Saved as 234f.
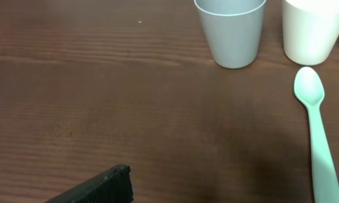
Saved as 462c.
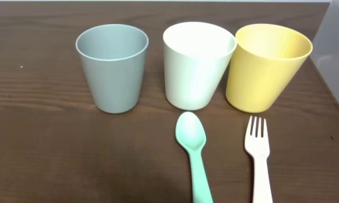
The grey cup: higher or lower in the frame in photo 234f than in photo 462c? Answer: higher
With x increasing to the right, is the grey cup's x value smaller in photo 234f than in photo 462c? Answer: no
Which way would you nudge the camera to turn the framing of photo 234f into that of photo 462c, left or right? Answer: right
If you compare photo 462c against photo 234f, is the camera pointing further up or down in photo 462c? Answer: up
